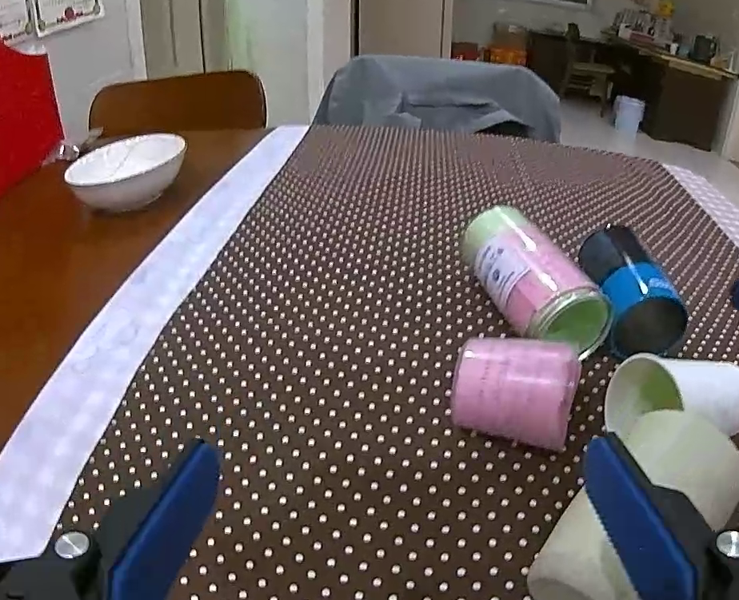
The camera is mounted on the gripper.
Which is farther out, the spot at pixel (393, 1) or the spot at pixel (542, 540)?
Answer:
spot at pixel (393, 1)
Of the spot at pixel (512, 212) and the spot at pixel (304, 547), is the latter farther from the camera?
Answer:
No
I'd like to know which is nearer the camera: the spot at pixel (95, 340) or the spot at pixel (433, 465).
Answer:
spot at pixel (433, 465)
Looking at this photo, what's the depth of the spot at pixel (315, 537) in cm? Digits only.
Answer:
23.5
